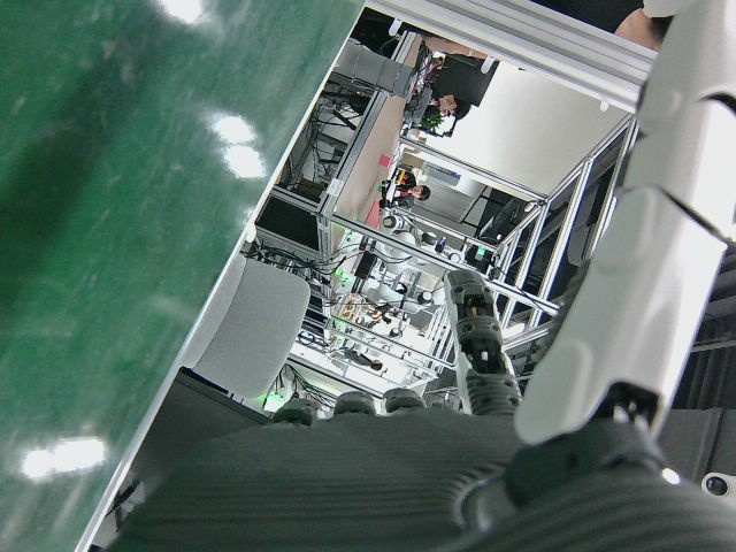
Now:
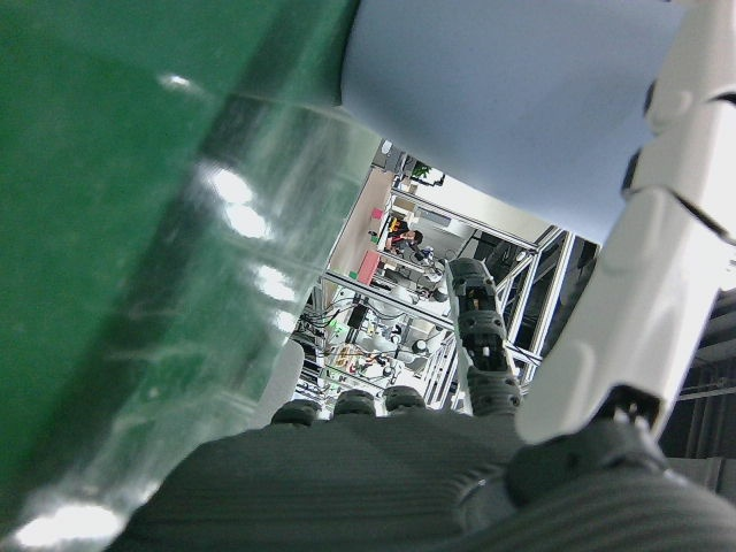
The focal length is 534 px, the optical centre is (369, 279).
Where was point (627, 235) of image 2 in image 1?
moved
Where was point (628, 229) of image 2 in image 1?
moved
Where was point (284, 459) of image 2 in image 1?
on the gripper
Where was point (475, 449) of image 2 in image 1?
on the gripper
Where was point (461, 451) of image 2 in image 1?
on the gripper
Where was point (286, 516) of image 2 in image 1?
on the gripper
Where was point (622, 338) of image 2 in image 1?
moved
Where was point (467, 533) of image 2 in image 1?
on the gripper
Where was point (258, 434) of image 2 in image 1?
on the gripper
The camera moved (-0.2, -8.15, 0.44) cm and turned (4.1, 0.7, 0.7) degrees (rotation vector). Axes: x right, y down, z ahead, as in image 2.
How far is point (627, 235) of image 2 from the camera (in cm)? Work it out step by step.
Same point in image 1: it moved, so can't triangulate
Depth by eye: about 8.0 cm
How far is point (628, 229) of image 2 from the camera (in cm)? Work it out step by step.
Same point in image 1: it moved, so can't triangulate
Depth by eye: about 8.0 cm
